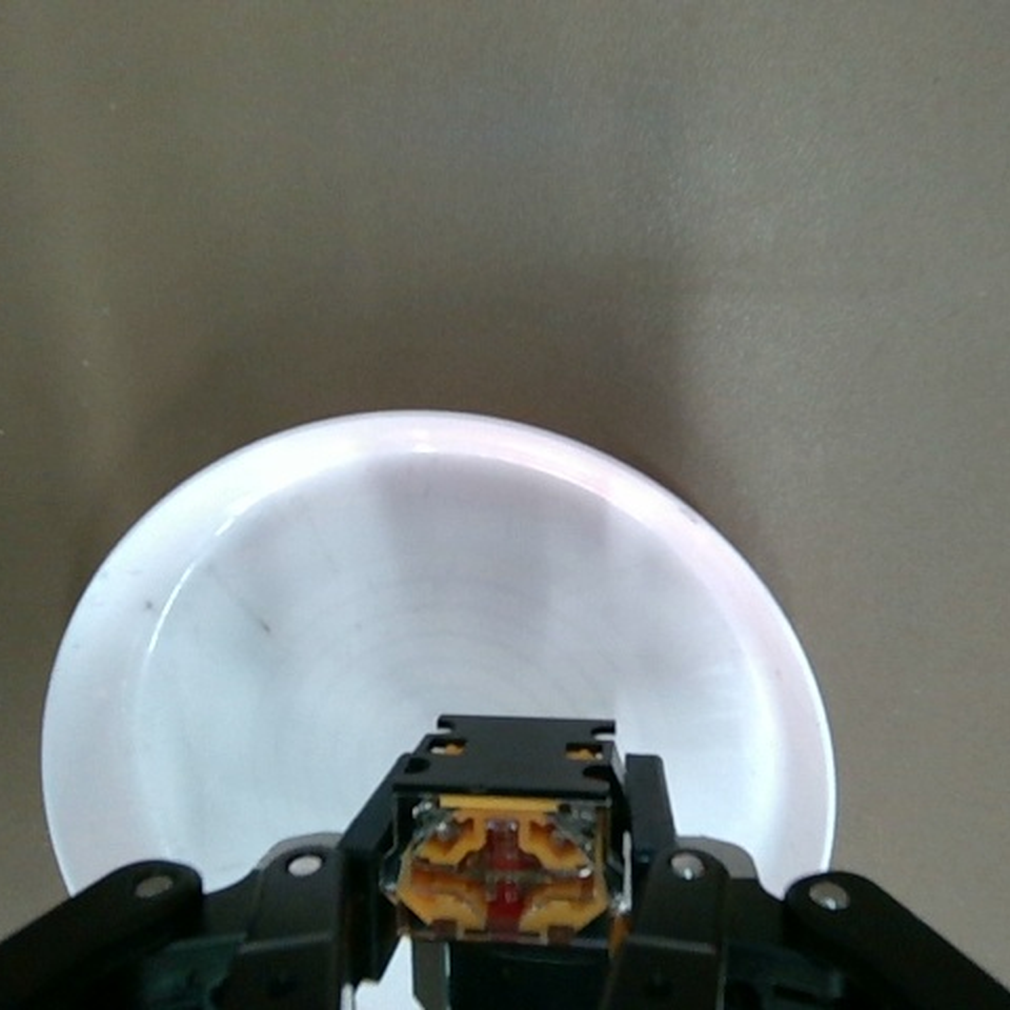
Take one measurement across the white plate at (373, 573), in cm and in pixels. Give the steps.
Real span ≈ 17.0 cm
Edge pixels: (60, 650), (803, 652)
Span in the image = √((803 − 60)² + (652 − 650)²) = 743 px
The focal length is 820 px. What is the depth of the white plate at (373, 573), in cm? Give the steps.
Depth = focal length × real span ÷ span in the image = 820 × 17.0 ÷ 743 = 18.8 cm
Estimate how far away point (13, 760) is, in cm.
21.3
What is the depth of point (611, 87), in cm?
17.5
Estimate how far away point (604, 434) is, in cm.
19.0
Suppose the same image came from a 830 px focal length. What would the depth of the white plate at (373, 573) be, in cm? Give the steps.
Depth = focal length × real span ÷ span in the image = 830 × 17.0 ÷ 743 = 19.0 cm
